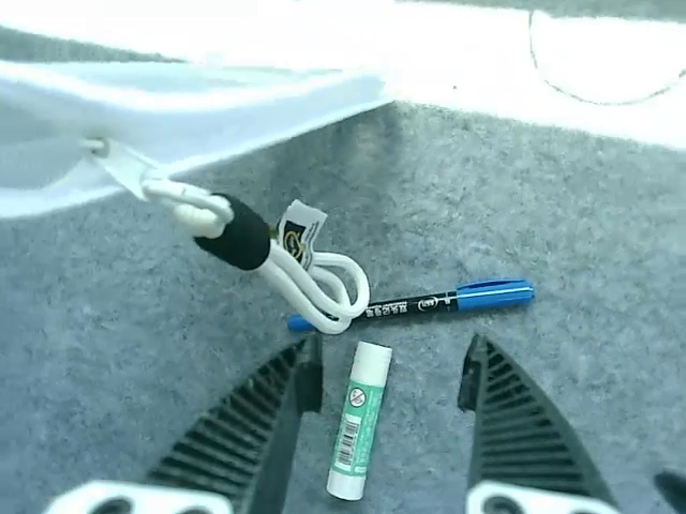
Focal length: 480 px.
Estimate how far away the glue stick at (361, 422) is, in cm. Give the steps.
Real size ≈ 1.9 cm
Edges: (341, 418), (376, 425)
Size in pixels = √((376 - 341)² + (425 - 418)²) = 36 px
Depth = focal length · real size / size in pixels = 480 · 1.9 / 36 = 25.3 cm
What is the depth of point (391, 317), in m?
0.279
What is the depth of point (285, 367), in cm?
11.4
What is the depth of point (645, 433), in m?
0.243
